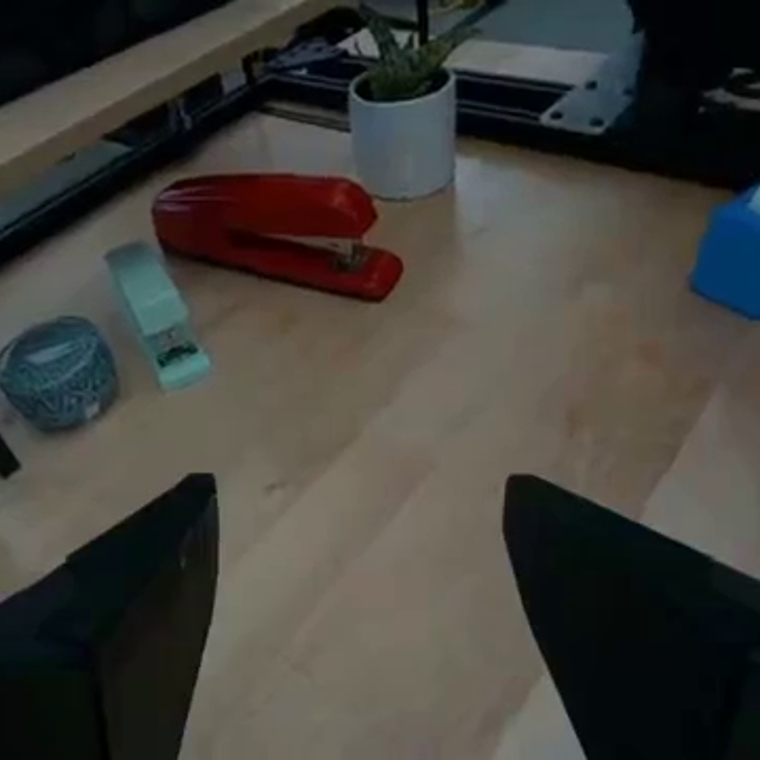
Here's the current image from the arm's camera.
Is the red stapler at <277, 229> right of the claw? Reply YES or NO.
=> NO
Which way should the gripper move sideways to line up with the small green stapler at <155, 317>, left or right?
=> left
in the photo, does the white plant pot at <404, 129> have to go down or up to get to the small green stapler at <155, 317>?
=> down
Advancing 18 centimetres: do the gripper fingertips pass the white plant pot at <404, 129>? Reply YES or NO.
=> NO
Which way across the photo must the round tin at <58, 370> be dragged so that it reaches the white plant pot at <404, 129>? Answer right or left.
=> right
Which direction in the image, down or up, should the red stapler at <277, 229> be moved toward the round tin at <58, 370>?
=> down
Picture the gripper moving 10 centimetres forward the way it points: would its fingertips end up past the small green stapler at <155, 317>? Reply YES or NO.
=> NO
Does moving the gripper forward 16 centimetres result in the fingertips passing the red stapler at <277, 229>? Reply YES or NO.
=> NO
